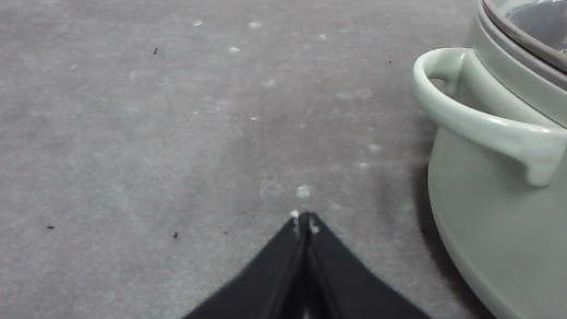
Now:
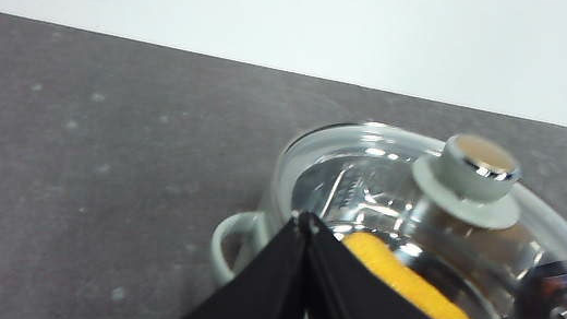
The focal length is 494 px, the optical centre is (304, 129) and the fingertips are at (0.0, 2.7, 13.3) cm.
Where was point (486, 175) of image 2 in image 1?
out of view
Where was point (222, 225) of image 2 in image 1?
[424, 59]
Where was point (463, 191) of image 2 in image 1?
out of view
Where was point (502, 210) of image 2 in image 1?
out of view
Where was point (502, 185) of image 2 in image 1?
out of view
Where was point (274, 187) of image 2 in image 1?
[483, 19]
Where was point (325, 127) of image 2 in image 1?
out of view
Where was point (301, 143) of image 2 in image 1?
out of view
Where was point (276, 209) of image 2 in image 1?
[494, 40]
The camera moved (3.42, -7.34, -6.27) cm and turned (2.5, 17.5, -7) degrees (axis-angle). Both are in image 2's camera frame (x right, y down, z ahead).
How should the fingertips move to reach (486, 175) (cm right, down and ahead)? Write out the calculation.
Same point in image 1: out of view, so can't triangulate
Depth by eye ≈ 28.4 cm
Right of the camera = (x − centre x) × depth / focal length = (486 − 304) × 28.4 / 494 = 10.5 cm
Down from the camera = (y − centre y) × depth / focal length = (175 − 129) × 28.4 / 494 = 2.6 cm
Offset = (right, down, depth) − fingertips = (10.5, 2.6, 28.4) − (0.0, 2.7, 13.3) = (10.5, -0.1, 15.1) cm
Between the fingers? no
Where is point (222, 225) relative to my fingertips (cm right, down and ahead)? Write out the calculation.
Same point in image 1: (424, 59)
Lens distortion: small
Corrected for the turn = (424, 59) rotated by (-2.5, -17.5, 7) degrees = (277, 88)
Shift in y = 88 − 225 = -137 px
Pixels from centre = 88 − 129 = -41 px
Depth = (focal length × move down − pixels from centre × move ahead) / shift = (494 × (-7.34) − (-41) × (-6.27)) / (-137) = (-3625.96 − 257.07) / (-137) = -3883.03 / (-137) = 28.3 cm
Right of the camera = (x − centre x) × depth / focal length = (222 − 304) × 28.3 / 494 = -4.7 cm
Down from the camera = (y − centre y) × depth / focal length = (225 − 129) × 28.3 / 494 = 5.5 cm
Offset = (right, down, depth) − fingertips = (-4.7, 5.5, 28.3) − (0.0, 2.7, 13.3) = (-4.7, 2.8, 15.0) cm
Between the fingers? no
